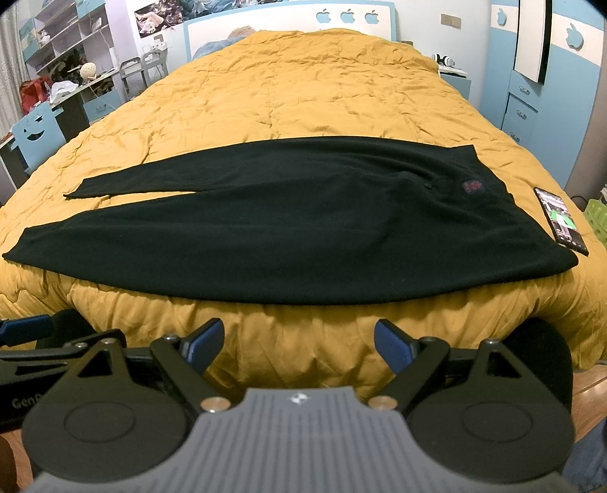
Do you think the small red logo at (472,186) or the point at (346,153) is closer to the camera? small red logo at (472,186)
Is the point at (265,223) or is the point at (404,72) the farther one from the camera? point at (404,72)
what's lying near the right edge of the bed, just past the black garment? a smartphone
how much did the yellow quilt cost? can't tell from the photo
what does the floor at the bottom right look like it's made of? wood, or a wood-look laminate
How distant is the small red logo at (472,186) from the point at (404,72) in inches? 42.0
